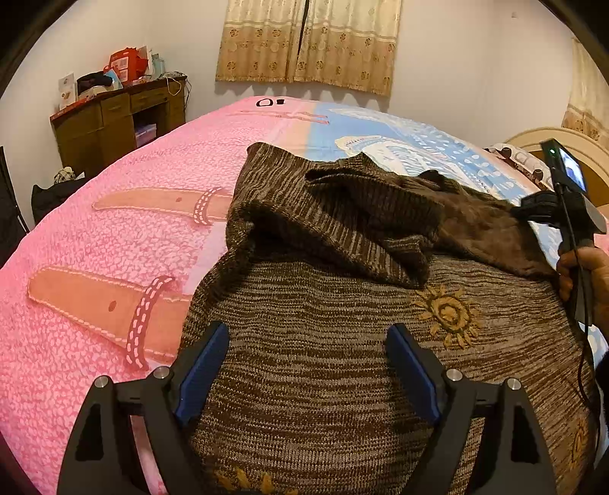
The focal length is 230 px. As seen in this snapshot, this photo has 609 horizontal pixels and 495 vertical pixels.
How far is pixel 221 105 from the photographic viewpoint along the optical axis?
67.00 inches

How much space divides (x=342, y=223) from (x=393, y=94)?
2157 millimetres

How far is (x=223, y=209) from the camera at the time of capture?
0.185 m

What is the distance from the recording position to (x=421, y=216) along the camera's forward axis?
0.481ft

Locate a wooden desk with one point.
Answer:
(114,118)

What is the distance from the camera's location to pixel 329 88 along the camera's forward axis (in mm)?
1606

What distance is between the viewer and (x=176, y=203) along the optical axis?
18.3 cm

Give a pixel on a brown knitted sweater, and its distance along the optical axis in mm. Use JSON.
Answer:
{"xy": [324, 362], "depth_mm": 109}

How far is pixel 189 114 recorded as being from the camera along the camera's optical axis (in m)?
1.722

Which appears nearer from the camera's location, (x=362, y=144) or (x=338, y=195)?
(x=338, y=195)

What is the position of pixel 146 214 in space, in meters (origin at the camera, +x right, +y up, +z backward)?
(-0.139, 0.041, -0.166)

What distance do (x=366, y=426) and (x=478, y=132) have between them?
2660mm

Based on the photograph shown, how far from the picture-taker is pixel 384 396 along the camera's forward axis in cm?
9.7

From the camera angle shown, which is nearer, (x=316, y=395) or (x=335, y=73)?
(x=316, y=395)

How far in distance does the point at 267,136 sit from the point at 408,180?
0.231 meters

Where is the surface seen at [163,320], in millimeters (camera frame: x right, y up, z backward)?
(-79, -32, -109)

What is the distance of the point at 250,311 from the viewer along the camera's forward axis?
0.125 m

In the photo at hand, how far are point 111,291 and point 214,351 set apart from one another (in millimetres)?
90

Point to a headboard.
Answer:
(587, 144)

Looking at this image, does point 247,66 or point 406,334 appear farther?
point 247,66
